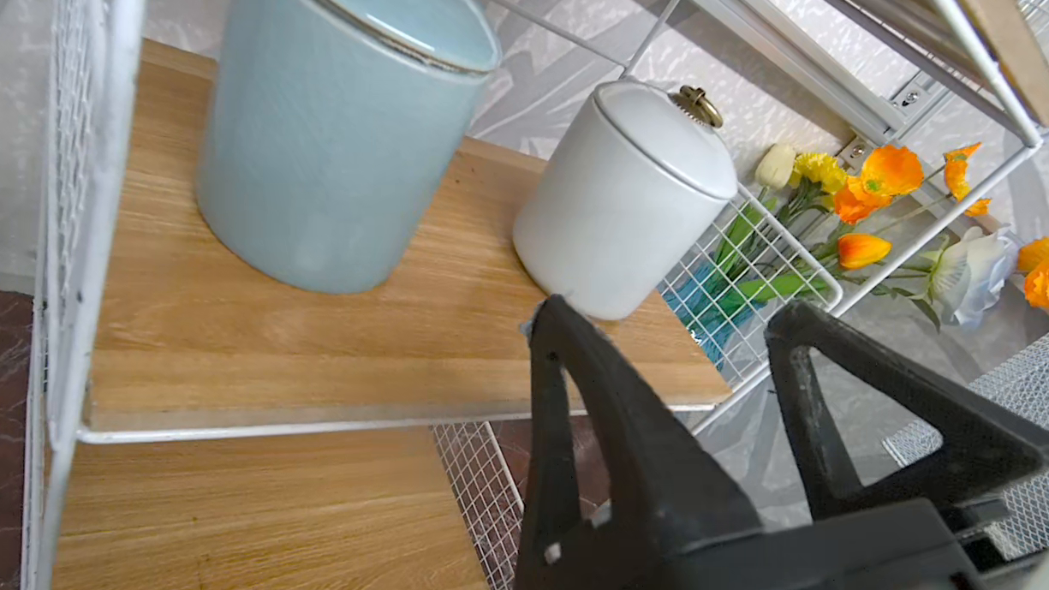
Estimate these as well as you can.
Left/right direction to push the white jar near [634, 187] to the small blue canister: left.
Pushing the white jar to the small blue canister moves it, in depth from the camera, closer
